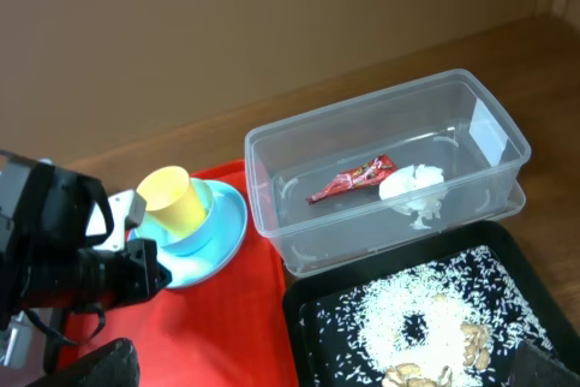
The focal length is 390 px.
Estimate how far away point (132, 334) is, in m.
0.50
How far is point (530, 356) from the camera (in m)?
0.09
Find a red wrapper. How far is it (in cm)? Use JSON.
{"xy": [369, 174], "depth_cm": 55.2}
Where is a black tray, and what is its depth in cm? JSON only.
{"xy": [484, 233], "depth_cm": 46.4}
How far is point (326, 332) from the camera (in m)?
0.45
